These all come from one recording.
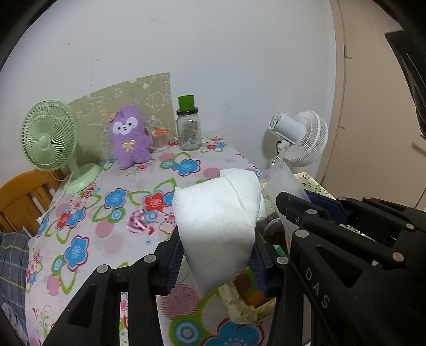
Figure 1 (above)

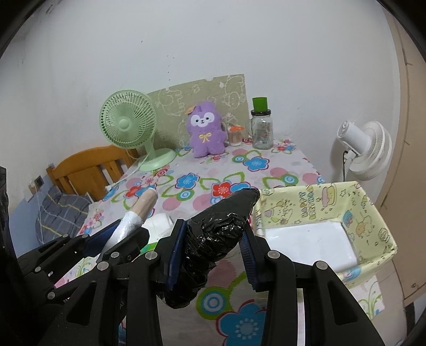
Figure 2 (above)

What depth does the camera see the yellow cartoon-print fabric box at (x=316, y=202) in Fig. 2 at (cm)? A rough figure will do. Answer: 24 centimeters
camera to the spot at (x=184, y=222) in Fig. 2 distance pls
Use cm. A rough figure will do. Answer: 11 centimeters
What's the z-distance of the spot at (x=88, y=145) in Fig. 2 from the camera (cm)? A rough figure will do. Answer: 75 centimeters
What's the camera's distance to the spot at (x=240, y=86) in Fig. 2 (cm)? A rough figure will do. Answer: 58 centimeters
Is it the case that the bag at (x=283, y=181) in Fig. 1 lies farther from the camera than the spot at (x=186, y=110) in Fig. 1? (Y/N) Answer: N
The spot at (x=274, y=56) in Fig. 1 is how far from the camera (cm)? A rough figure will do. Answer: 57 centimeters
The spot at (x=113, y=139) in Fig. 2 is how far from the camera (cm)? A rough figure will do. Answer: 50 centimeters
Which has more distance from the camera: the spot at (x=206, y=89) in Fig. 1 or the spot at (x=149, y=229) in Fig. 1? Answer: the spot at (x=206, y=89) in Fig. 1
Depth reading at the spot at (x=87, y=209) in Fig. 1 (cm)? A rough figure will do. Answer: 34 centimeters
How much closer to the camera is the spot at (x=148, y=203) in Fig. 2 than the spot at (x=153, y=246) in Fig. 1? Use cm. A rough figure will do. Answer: 12 centimeters
